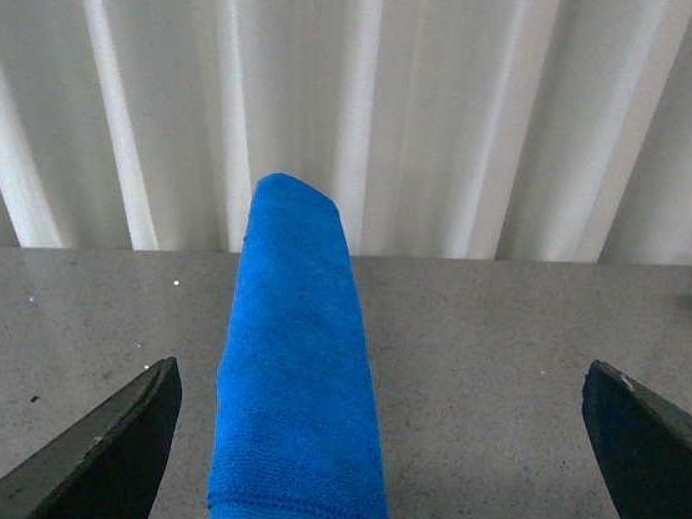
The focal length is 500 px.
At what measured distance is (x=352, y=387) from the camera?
31.6cm

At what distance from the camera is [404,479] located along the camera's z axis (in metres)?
0.400

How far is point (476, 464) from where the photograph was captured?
16.47 inches

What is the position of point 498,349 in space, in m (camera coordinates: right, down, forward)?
(0.169, 0.101, 0.554)

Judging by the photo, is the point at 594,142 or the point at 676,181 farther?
the point at 676,181

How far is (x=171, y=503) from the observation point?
36.8 centimetres

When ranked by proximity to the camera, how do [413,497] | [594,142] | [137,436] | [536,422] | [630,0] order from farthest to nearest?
[594,142]
[630,0]
[536,422]
[413,497]
[137,436]

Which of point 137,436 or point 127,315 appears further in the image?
point 127,315

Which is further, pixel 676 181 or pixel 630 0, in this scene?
pixel 676 181

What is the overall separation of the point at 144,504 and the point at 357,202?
2.005ft

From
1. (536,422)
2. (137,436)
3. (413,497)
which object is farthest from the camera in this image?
(536,422)

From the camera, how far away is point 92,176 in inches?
27.07

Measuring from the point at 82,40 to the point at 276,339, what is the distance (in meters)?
0.478

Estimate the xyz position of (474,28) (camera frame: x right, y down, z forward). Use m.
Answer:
(0.148, -0.267, 0.583)

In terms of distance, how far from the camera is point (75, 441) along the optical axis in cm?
7.2

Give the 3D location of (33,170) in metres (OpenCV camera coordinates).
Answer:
(-0.405, -0.115, 0.629)

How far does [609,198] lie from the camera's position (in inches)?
27.25

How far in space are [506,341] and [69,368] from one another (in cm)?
47.1

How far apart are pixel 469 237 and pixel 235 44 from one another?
397 mm

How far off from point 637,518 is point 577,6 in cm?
63.9

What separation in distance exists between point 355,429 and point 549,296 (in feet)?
1.489

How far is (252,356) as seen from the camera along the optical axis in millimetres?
313

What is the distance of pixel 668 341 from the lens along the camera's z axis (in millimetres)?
589
